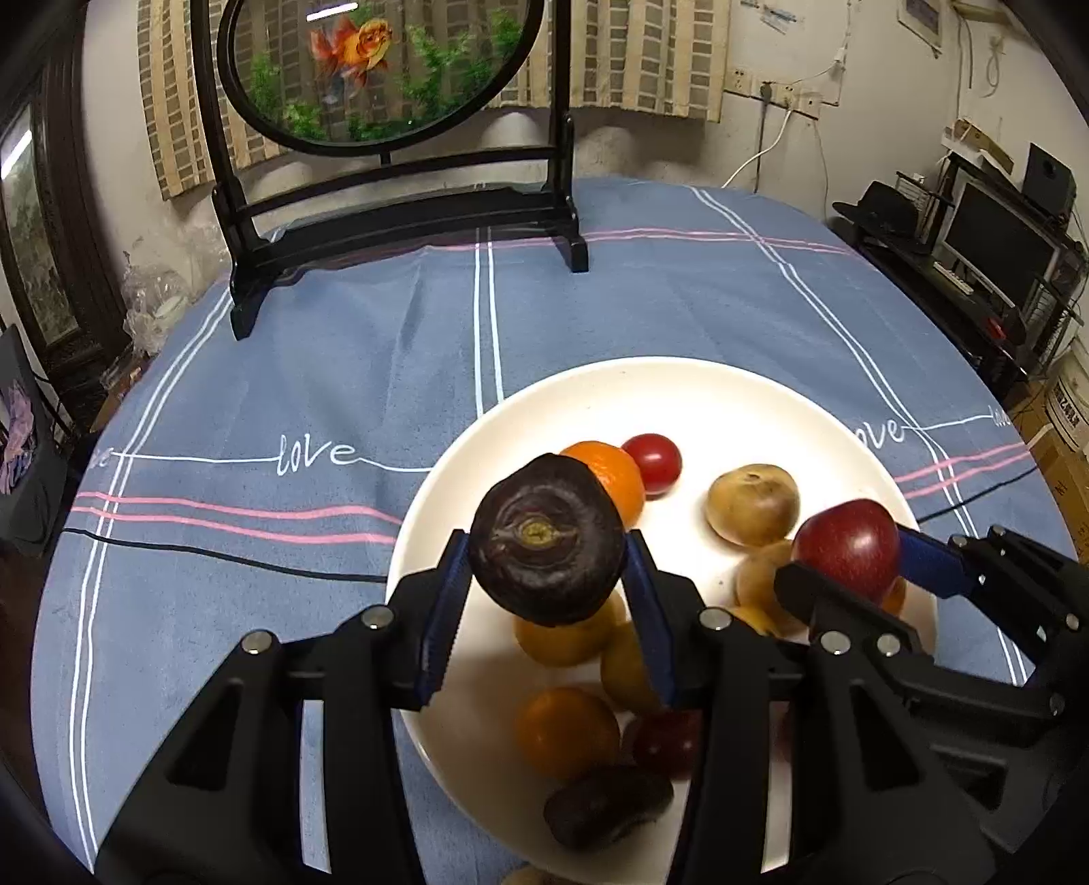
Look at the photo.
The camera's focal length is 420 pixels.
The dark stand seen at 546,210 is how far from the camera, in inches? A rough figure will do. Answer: 15 inches.
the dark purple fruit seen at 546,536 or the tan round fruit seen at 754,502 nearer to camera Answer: The dark purple fruit.
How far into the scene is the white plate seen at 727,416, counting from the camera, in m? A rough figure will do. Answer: 0.22 meters.
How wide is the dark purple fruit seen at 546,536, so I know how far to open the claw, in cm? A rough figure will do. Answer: 4 centimeters.
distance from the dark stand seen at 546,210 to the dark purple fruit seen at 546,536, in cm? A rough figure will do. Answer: 38 centimeters.
